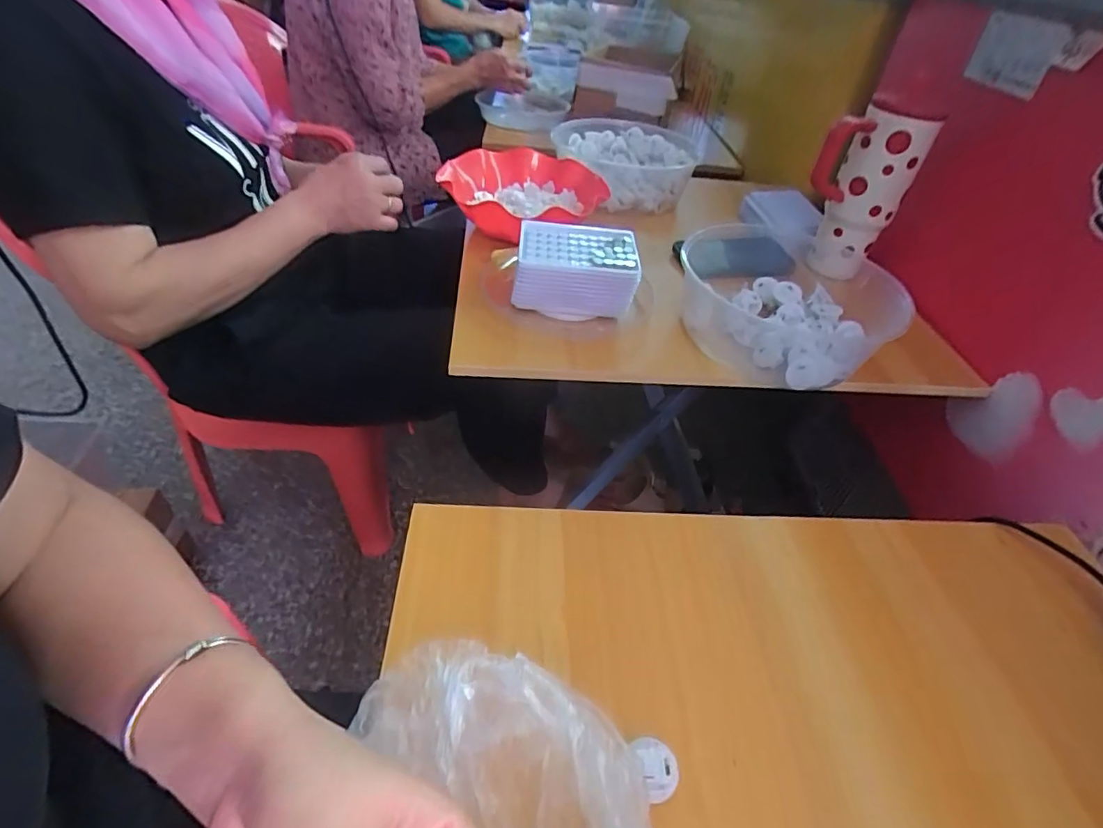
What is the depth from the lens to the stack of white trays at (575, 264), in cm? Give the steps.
Edges: (514, 270), (641, 270)
Actual size across the view ≈ 14.1 cm
Size in pixels = 641 - 514 = 127 px
Focal length ≈ 540 px
Distance = focal length * actual size / size in pixels = 540 * 14.1 / 127 = 60.0 cm
